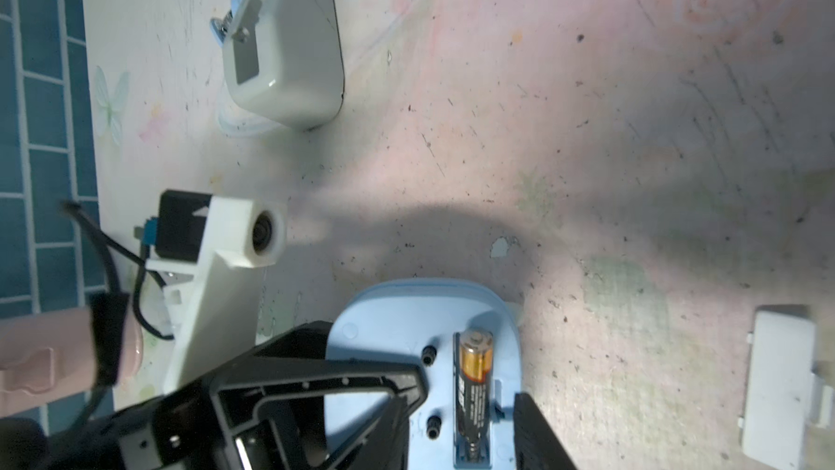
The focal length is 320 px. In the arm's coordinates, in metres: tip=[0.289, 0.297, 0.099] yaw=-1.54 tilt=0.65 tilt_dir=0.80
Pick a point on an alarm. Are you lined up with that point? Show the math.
Alarm: at (402, 312)
Going straight down, the gripper lands at: (494, 364)
Offset right in the picture ≈ -0.037 m
Offset up in the picture ≈ 0.017 m
Picture right, in the arm's axes = (cos(yaw), sin(yaw)) = (cos(-1.54), sin(-1.54)) = (0.031, -1.000)
Picture up, in the arm's axes = (-sin(yaw), cos(yaw)) = (1.000, 0.031)
Move = offset right * picture right + offset up * picture up = -0.037 * (0.031, -1.000) + 0.017 * (1.000, 0.031) = (0.016, 0.038) m
New position = tip + move = (0.289, 0.297) + (0.016, 0.038) = (0.305, 0.335) m
Distance to move = sqrt(0.016^2 + 0.038^2) = 0.041 m
Lined up (within 0.02 m)? 0.041 >= 0.02, so no
